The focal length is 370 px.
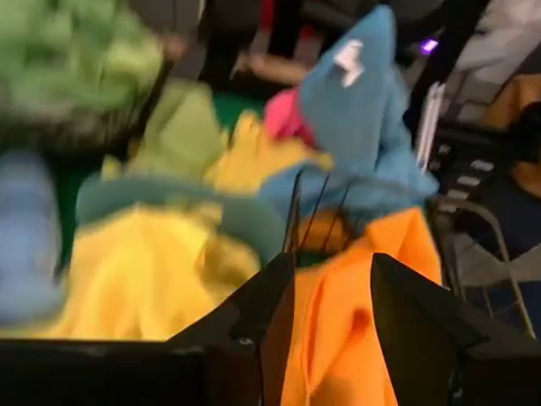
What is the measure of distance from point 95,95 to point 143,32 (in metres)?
0.124

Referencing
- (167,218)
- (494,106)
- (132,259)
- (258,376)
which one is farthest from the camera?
(494,106)

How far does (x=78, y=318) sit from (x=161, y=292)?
58mm

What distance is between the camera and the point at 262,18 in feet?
1.886

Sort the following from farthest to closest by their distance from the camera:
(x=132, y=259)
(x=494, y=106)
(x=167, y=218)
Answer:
(x=494, y=106), (x=167, y=218), (x=132, y=259)

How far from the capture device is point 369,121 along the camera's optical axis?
15.16 inches

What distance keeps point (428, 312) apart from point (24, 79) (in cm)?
47.1

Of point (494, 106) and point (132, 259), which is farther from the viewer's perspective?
point (494, 106)

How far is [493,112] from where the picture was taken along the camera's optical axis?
47.05 inches

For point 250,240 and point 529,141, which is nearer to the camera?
point 250,240

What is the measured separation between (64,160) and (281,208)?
0.934ft

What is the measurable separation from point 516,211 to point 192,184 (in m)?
1.056

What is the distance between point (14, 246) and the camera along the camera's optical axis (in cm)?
28.9

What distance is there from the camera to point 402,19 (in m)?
0.567

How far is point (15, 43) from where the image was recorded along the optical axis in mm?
382

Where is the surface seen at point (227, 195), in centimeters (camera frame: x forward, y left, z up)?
(34.6, 4.0, 0.7)

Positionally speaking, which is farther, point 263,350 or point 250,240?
point 250,240

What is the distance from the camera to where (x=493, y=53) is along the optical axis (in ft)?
3.812

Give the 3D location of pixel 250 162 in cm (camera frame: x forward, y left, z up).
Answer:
(50.6, 2.7, 5.5)

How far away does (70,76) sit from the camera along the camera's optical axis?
0.421 metres

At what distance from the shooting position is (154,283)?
9.85 inches

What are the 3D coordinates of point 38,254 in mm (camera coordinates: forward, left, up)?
(287, 178, -40)

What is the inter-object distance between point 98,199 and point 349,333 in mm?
244
